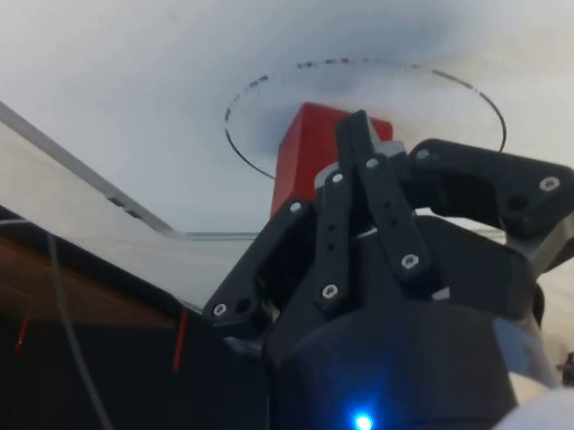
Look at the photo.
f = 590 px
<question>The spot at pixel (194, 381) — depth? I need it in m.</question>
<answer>1.133</answer>
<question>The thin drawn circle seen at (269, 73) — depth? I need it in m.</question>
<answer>0.280</answer>
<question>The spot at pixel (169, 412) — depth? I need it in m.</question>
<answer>1.134</answer>
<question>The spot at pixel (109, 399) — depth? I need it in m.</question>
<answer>1.188</answer>
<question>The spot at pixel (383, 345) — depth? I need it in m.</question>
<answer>0.115</answer>
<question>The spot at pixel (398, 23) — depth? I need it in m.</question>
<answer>0.238</answer>
